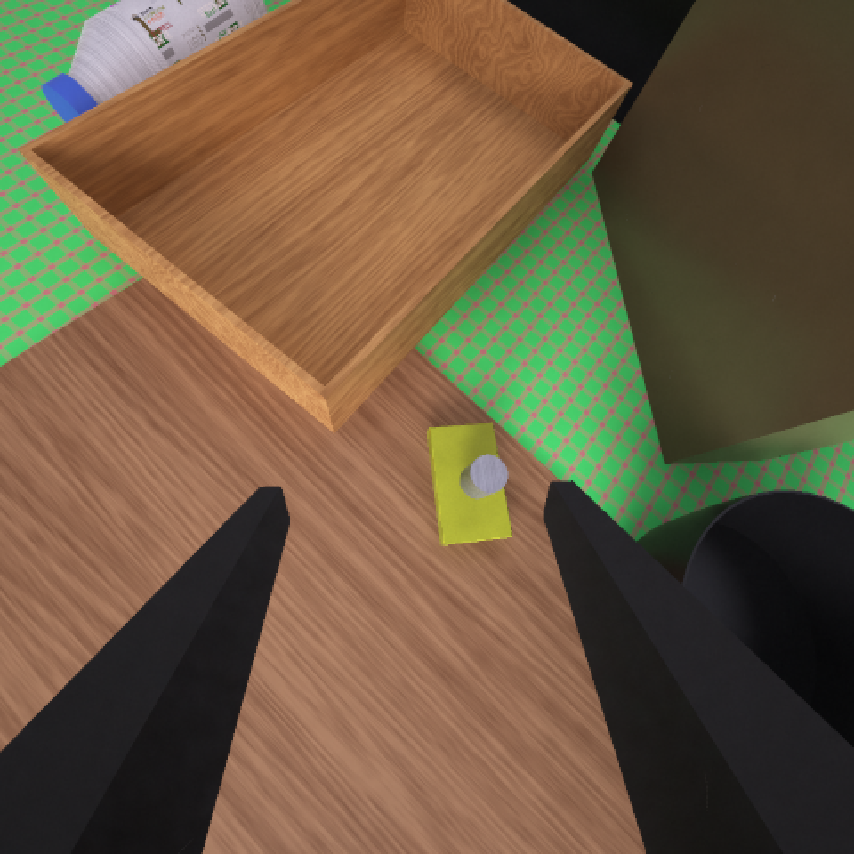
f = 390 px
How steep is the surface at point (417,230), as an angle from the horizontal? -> 0°.
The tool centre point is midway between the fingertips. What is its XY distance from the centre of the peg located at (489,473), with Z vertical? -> 4.7 cm.
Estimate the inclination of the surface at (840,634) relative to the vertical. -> 11°.
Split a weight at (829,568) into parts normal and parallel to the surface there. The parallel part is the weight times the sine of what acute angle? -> 80°.
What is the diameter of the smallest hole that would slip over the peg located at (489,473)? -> 1.9 cm.
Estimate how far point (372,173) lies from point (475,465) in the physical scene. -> 22.6 cm.
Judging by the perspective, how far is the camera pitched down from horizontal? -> 71°.
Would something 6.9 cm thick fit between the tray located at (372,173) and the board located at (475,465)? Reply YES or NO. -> NO.
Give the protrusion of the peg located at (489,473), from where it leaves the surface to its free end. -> 2.4 cm.
